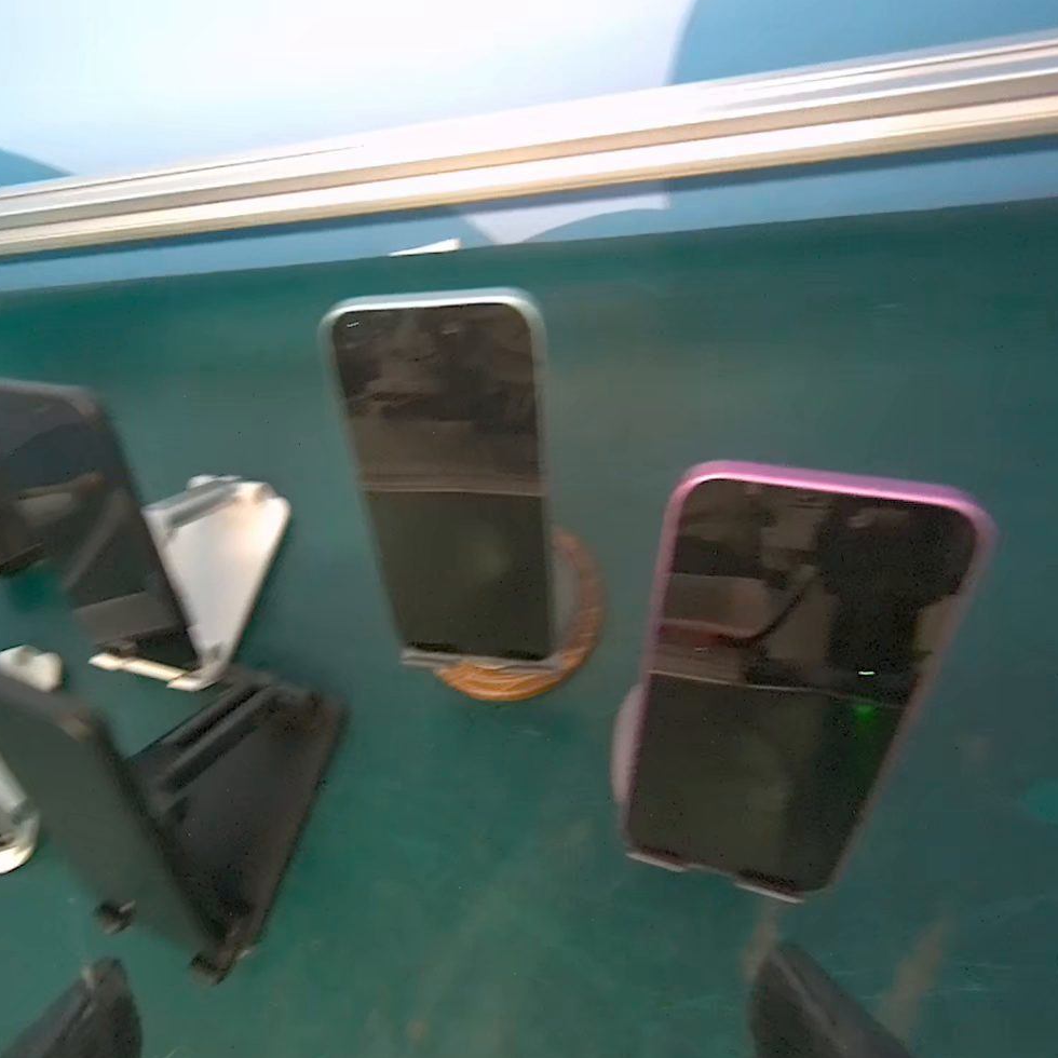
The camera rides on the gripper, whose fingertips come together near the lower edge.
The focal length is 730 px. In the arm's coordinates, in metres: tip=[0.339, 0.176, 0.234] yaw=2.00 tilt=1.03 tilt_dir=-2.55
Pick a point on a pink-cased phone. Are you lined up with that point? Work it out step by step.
Pink-cased phone: pixel (805, 677)
Spot straight below the gripper: (565, 1033)
Offset right in the picture ≈ 0.085 m
Offset up in the picture ≈ 0.077 m
Picture right, in the arm's axes = (cos(yaw), sin(yaw)) = (cos(2.00), sin(2.00)) = (-0.416, 0.909)
Picture up, in the arm's axes = (-sin(yaw), cos(yaw)) = (-0.909, -0.416)
Move = offset right × picture right + offset up × picture up = 0.085 × (-0.416, 0.909) + 0.077 × (-0.909, -0.416) = (-0.105, 0.045) m
New position = tip + move = (0.339, 0.176) + (-0.105, 0.045) = (0.234, 0.221) m
Distance to move = √((-0.105)² + 0.045²) = 0.114 m
Lined up (within 0.02 m)? 0.114 ≥ 0.02, so no
